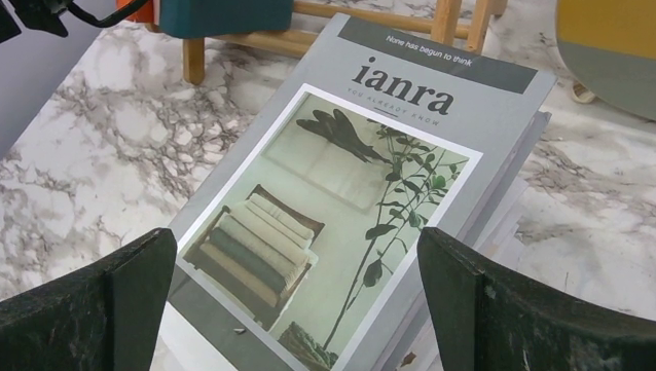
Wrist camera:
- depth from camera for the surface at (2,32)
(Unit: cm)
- 26.5 cm
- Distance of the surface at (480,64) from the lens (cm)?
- 25.6 cm
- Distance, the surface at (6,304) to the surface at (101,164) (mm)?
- 571 mm
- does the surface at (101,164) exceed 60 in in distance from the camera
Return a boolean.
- false
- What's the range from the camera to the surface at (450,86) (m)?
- 0.257 m
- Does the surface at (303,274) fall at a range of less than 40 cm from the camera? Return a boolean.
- true
